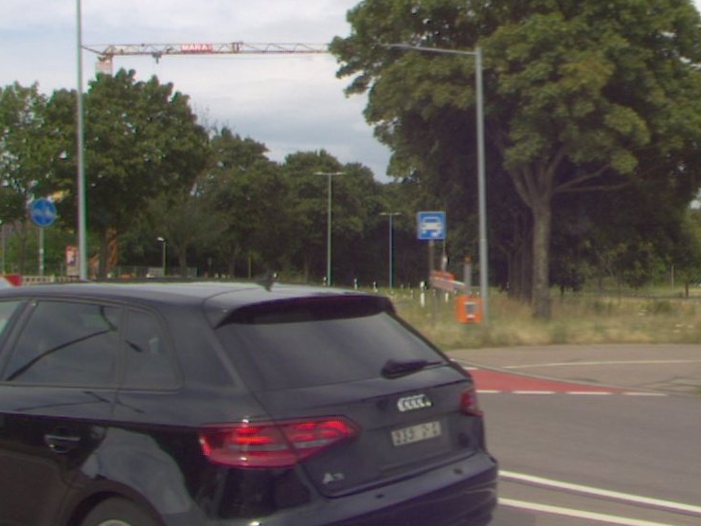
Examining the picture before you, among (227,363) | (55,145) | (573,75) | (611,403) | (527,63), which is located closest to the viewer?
(227,363)

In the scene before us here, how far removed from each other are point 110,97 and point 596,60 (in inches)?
1836

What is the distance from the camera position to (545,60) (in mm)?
22371

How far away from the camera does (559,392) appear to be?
11686 mm

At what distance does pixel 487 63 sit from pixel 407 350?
67.1 feet

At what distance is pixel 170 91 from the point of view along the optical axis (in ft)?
215

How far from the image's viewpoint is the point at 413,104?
25363 mm

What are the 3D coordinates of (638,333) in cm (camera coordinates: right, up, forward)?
(576, -137, 1803)

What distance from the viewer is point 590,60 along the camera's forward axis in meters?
22.0

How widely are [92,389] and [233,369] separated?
767 millimetres

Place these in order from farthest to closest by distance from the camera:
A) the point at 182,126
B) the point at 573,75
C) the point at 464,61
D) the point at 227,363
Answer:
the point at 182,126, the point at 464,61, the point at 573,75, the point at 227,363

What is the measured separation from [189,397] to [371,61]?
27390 mm

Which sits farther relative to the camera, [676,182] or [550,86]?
[676,182]

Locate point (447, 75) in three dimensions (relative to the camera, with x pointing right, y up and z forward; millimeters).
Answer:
(2585, 4738, 24366)

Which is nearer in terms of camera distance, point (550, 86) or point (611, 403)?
point (611, 403)

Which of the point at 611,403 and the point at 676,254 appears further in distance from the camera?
the point at 676,254

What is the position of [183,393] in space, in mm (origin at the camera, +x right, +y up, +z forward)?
(-624, -486, 3749)

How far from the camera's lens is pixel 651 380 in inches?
499

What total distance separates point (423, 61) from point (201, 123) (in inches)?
1679

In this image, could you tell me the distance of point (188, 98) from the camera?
6574 cm

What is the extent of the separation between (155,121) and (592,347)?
5018 centimetres

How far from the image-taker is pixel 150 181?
64.1 m

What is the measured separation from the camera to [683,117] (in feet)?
75.2
